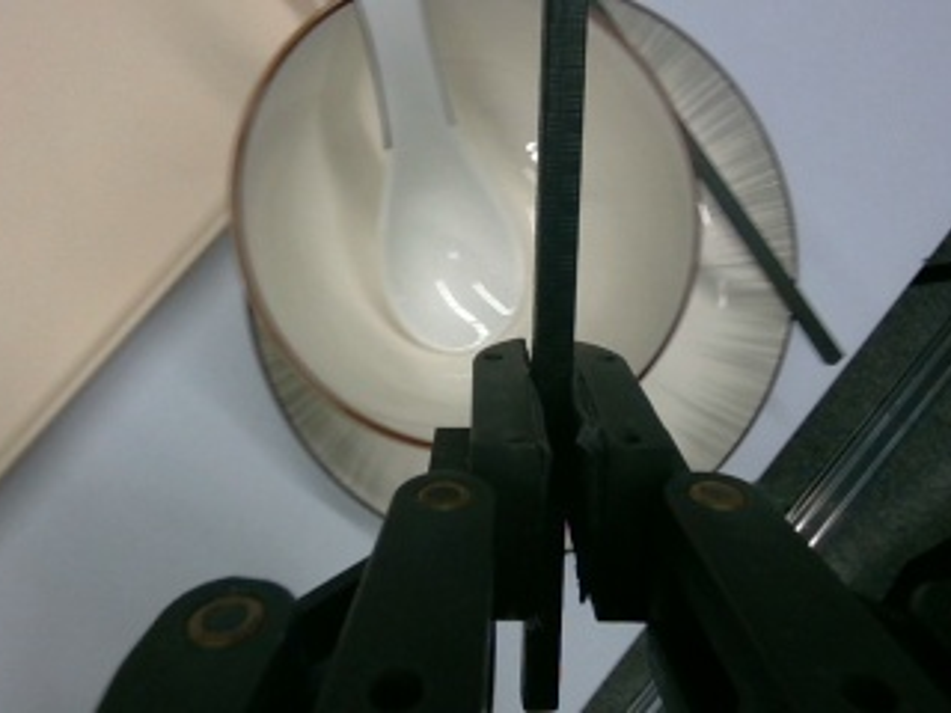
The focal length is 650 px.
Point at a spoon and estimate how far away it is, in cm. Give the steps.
Position in the image: (450, 233)
Edge pixels: (432, 47), (462, 349)
Size in the image = sqrt((462 - 432)^2 + (349 - 47)^2) = 303 px
Physical size: about 8.7 cm
Distance from the camera = focal length * physical size / size in the image = 650 * 8.7 / 303 = 18.7 cm
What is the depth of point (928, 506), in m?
1.122
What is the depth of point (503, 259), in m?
0.201
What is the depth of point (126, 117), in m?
0.198
